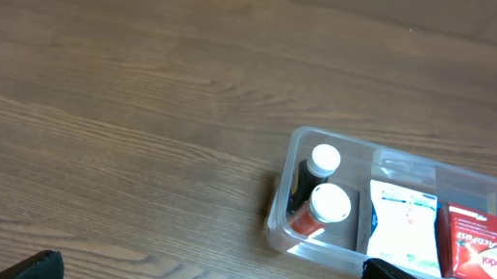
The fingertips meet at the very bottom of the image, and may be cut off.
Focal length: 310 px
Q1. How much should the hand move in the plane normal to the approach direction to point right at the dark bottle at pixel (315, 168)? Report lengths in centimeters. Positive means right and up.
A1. [10.7, -7.7]

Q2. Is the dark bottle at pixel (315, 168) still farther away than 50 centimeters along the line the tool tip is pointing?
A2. no

